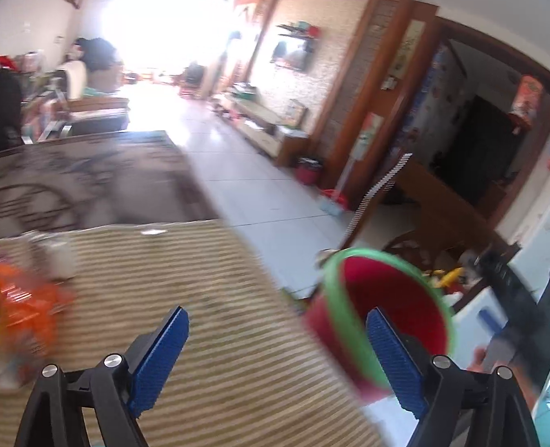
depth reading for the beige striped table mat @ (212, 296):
1.0 ft
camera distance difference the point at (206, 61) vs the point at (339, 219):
6.4 ft
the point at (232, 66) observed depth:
12.5 ft
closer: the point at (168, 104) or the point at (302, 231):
the point at (302, 231)
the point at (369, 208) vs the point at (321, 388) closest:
the point at (321, 388)
